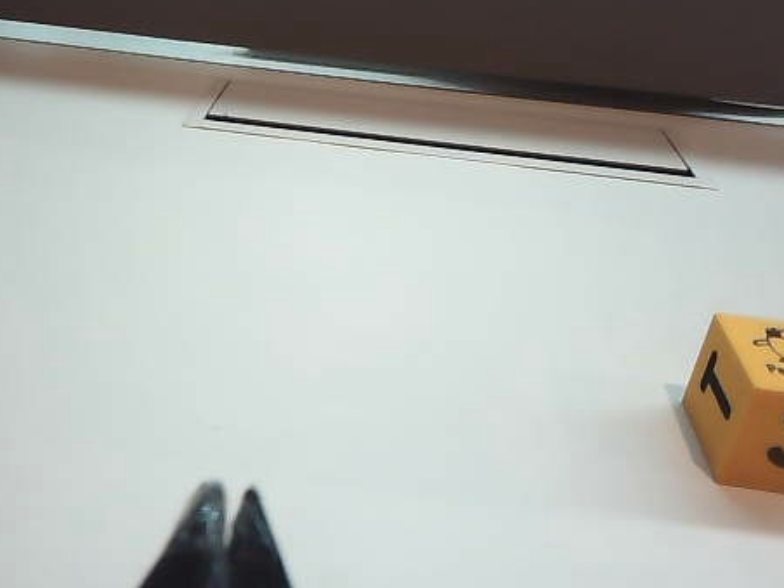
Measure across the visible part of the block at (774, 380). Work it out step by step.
Physical size ≈ 7.0 cm
Opposite edges: (759, 487), (783, 321)
Apparent size = √((783 - 759)² + (487 - 321)²) = 168 px
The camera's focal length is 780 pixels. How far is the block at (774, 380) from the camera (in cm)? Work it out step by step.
Distance = focal length × physical size / apparent size = 780 × 7.0 / 168 = 32.5 cm
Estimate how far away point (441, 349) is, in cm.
38.8
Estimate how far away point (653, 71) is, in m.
0.685
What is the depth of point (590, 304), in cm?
43.4
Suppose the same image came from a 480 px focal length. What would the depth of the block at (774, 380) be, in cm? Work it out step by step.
Distance = focal length × physical size / apparent size = 480 × 7.0 / 168 = 20.0 cm
